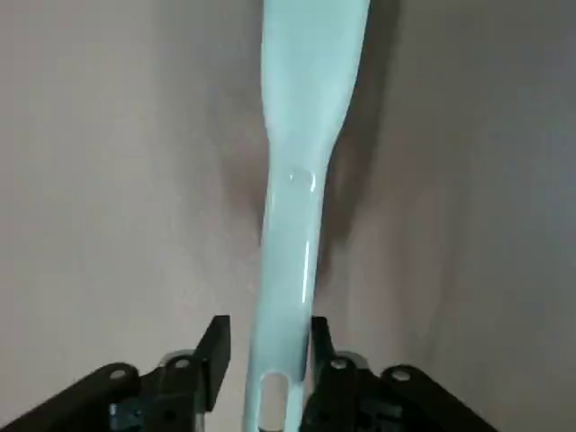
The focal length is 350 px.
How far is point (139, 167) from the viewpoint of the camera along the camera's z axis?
196mm

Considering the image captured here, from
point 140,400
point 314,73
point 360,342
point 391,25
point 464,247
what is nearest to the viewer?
point 140,400

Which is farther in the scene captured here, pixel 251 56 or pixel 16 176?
pixel 16 176

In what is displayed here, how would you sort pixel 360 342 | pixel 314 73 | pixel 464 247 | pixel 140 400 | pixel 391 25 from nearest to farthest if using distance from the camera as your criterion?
1. pixel 140 400
2. pixel 314 73
3. pixel 391 25
4. pixel 464 247
5. pixel 360 342

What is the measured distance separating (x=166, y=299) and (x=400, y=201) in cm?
15.4

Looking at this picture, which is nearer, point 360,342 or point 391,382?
point 391,382

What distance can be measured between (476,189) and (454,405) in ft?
0.439

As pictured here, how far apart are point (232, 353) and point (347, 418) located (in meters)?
0.165

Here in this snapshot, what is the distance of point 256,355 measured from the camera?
143 millimetres

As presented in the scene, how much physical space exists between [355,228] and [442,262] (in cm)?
5.5

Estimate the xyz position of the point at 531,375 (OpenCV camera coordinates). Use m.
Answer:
(0.155, 0.099, 0.222)

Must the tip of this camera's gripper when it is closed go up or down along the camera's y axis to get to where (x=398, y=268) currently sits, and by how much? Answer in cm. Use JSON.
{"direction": "up", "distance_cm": 2.3}

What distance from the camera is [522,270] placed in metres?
0.201

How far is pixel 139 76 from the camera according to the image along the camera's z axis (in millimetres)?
182

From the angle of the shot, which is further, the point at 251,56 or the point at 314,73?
the point at 251,56

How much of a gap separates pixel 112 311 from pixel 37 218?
0.240 feet

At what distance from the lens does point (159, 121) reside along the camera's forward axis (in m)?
0.188

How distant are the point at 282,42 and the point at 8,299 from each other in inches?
9.31

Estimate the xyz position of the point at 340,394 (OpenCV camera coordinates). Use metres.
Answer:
(0.013, 0.044, 0.089)

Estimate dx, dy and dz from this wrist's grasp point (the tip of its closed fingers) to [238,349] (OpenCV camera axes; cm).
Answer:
(-2.5, 3.3, 7.2)

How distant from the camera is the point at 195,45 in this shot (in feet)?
0.577

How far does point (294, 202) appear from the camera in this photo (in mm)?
142

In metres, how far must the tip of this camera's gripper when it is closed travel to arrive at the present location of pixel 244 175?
0.086

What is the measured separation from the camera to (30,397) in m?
0.250

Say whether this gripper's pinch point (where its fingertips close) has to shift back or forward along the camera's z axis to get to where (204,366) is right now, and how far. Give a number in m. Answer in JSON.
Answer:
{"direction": "back", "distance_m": 0.043}

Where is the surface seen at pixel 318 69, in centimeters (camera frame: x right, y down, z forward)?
(1.1, -5.9, 13.5)

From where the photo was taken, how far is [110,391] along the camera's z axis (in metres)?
0.095
